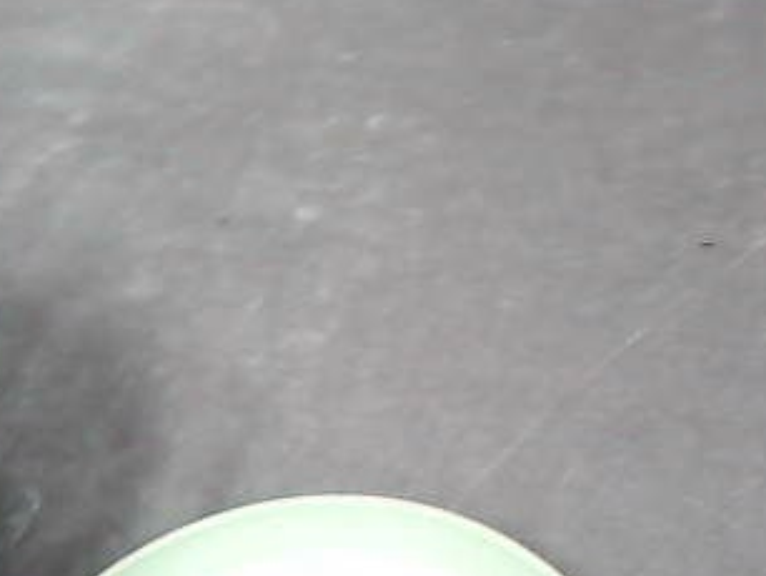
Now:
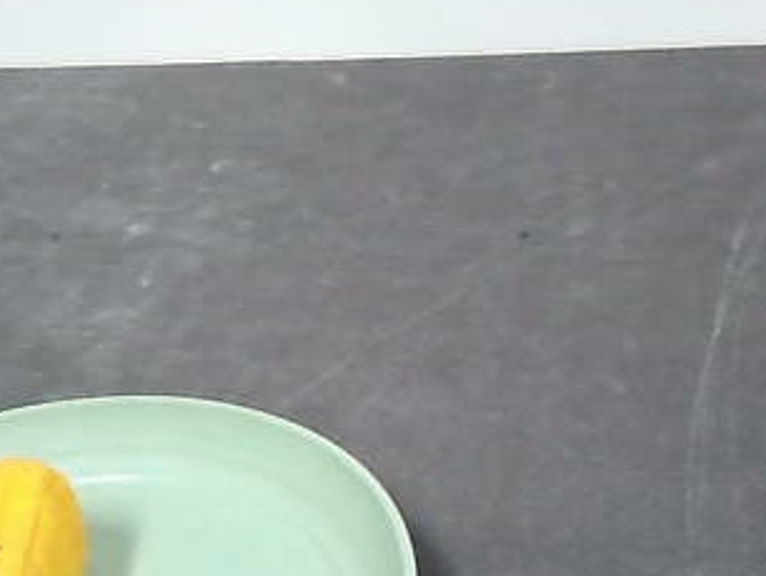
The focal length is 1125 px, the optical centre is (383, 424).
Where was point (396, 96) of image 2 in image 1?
[552, 21]
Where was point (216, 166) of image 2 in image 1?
[373, 124]
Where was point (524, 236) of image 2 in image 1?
[707, 248]
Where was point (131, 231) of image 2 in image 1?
[300, 218]
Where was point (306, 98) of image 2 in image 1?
[455, 21]
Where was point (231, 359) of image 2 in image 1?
[426, 407]
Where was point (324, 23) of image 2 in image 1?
out of view
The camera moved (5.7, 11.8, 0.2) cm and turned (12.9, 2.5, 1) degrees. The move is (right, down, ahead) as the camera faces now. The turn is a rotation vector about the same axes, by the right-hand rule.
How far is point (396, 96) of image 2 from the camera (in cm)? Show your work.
Match in image 1: (552, 21)
Lens distortion: small
Corrected for the turn = (552, 21) rotated by (-12.9, -2.5, -1) degrees = (490, 289)
Parallax in y = 289 - 96 = 193 px
Pixels from centre = 289 - 424 = -135 px
Depth = (focal length · move down - pixels from centre · move ahead) / parallax = (1125 · 11.8 - (-135) · 0.2) / 193 = (13275 - (-27)) / 193 = 13302 / 193 = 68.9 cm
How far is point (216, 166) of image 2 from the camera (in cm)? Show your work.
Match in image 1: (373, 124)
Lens distortion: small
Corrected for the turn = (373, 124) rotated by (-12.9, -2.5, -1) degrees = (322, 385)
Parallax in y = 385 - 166 = 219 px
Pixels from centre = 385 - 424 = -39 px
Depth = (focal length · move down - pixels from centre · move ahead) / parallax = (1125 · 11.8 - (-39) · 0.2) / 219 = (13275 - (-7.8)) / 219 = 13282.8 / 219 = 60.7 cm
